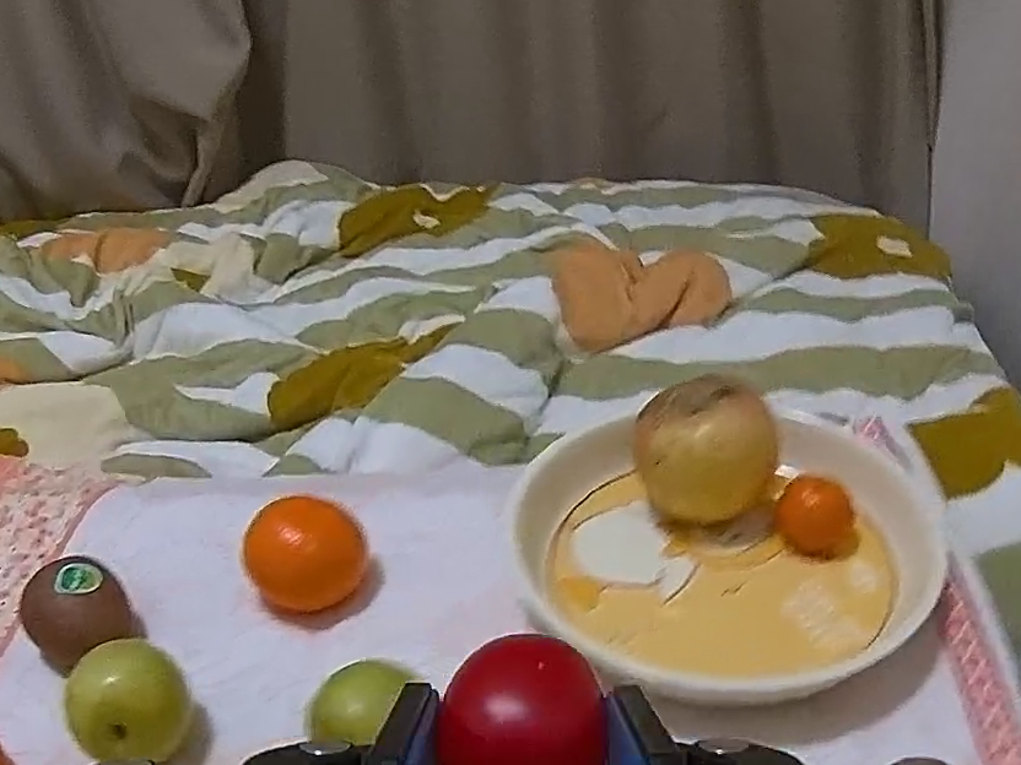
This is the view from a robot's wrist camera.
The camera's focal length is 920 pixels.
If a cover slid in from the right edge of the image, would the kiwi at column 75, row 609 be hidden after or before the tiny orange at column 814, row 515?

After.

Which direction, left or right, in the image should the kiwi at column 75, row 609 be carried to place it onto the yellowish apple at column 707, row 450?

Right.

